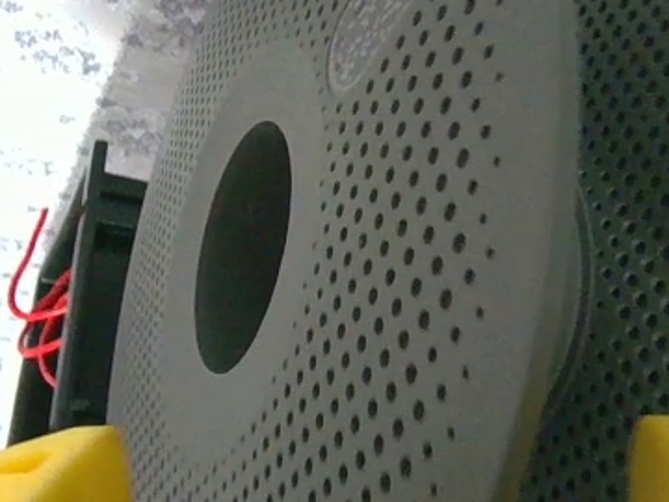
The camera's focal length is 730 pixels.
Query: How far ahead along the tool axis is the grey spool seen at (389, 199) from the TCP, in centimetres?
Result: 1.9
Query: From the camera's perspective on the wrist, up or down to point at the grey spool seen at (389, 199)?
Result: up
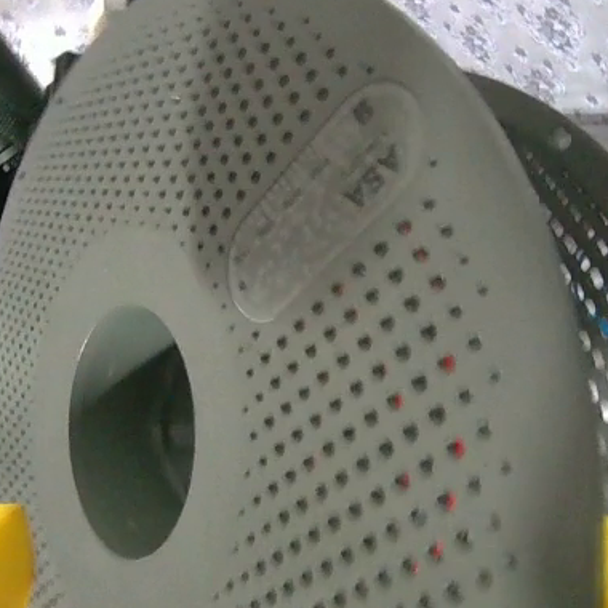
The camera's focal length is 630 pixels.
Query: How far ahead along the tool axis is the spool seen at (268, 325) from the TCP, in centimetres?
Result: 1.7
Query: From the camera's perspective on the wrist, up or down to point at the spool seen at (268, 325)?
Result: up
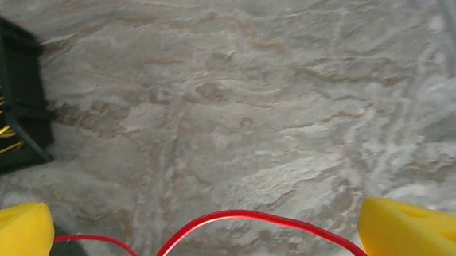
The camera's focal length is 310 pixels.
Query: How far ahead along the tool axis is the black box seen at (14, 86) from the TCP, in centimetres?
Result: 22.7
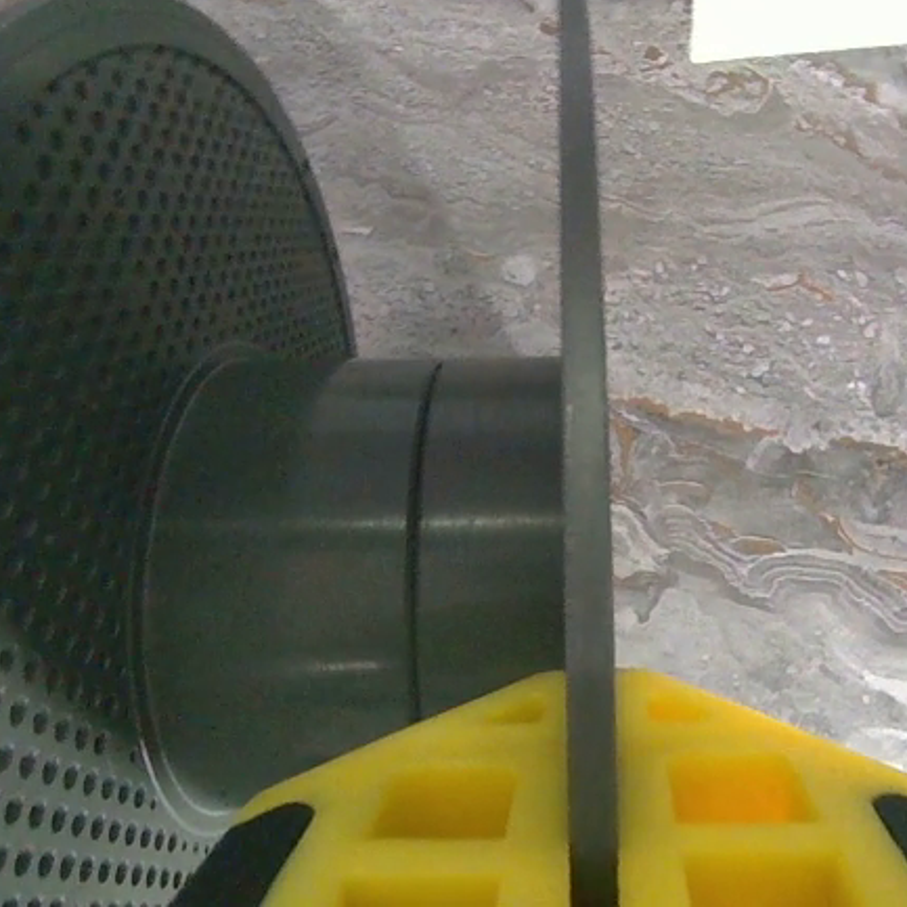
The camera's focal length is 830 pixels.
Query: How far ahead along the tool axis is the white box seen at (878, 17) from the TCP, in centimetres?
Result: 19.8
